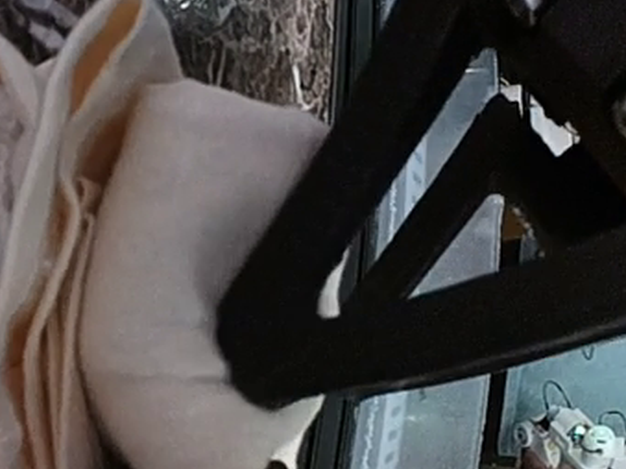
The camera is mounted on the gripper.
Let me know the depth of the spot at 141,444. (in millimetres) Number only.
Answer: 81
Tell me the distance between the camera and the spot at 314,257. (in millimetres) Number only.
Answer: 87
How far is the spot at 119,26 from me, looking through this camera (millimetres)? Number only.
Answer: 93
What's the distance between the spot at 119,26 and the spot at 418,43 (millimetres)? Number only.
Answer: 47
